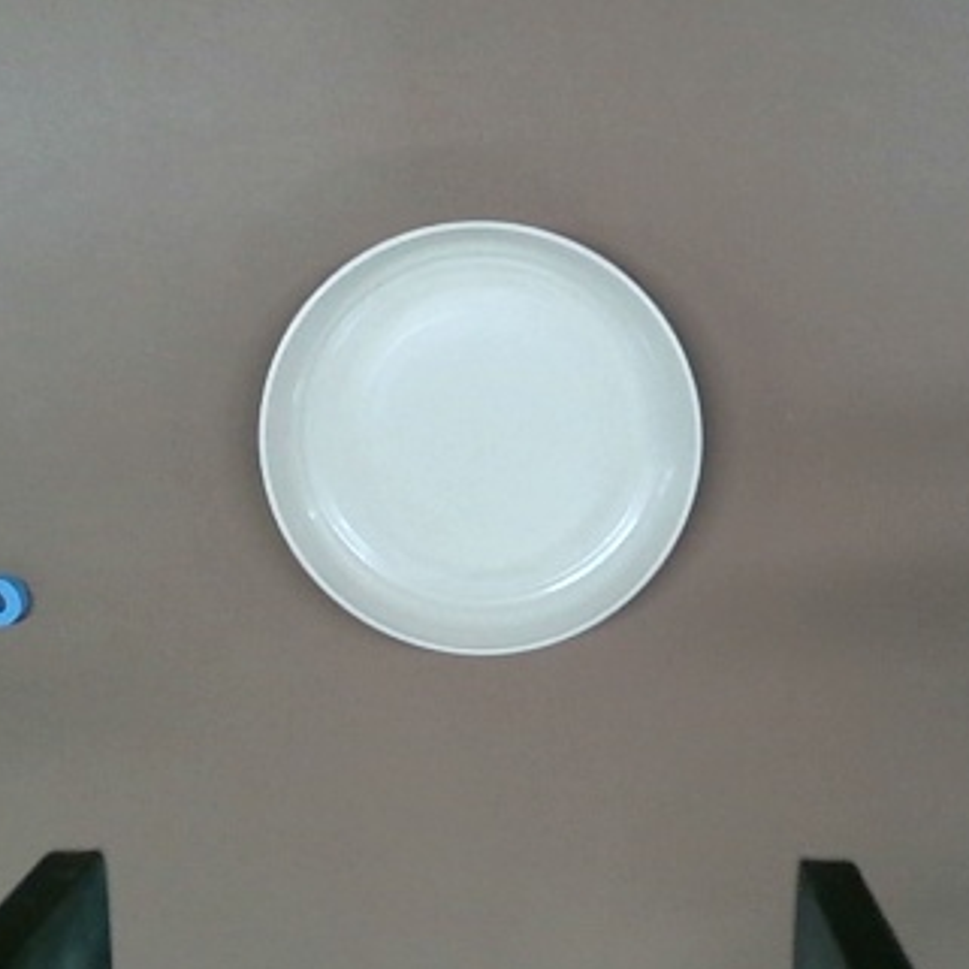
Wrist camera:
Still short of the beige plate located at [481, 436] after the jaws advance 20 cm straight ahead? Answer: yes
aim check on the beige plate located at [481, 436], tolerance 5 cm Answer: yes
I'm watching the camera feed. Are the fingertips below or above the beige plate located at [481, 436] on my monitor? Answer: below
